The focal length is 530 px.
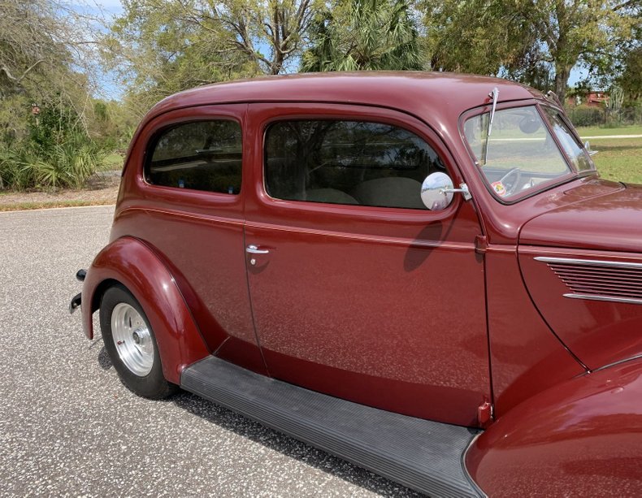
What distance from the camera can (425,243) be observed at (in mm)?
2127

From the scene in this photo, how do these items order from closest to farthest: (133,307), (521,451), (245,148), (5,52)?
1. (521,451)
2. (245,148)
3. (133,307)
4. (5,52)

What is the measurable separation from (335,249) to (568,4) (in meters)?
19.1

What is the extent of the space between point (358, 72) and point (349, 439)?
1774 millimetres

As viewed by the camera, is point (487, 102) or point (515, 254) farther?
point (487, 102)

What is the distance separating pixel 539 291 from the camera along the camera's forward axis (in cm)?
196

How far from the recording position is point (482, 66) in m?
18.9

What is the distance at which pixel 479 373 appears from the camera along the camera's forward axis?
213 cm

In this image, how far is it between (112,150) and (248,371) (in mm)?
14523

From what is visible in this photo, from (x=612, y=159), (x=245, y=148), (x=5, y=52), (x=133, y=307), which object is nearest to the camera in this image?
(x=245, y=148)

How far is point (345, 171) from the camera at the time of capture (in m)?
2.47

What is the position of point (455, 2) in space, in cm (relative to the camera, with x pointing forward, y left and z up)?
(1947, -497, 910)

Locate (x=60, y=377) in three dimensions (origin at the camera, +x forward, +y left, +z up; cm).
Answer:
(366, 181, -89)

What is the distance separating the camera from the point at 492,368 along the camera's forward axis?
210 cm

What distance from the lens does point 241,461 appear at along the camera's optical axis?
2697 millimetres

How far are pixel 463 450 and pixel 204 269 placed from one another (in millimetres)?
1634

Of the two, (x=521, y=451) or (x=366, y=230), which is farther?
(x=366, y=230)

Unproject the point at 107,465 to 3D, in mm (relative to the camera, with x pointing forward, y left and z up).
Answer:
(2697, 1092, -1111)

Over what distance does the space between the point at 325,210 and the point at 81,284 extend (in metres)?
4.31

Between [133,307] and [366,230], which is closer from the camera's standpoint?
[366,230]

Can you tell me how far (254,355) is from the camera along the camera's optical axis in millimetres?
2883

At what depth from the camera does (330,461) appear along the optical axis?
8.77 feet

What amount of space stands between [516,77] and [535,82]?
776mm
